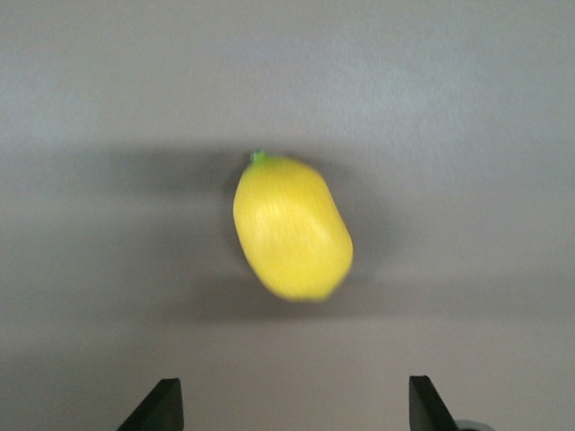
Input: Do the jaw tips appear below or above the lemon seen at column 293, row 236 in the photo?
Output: below
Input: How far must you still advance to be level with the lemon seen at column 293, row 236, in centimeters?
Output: approx. 5.7 cm
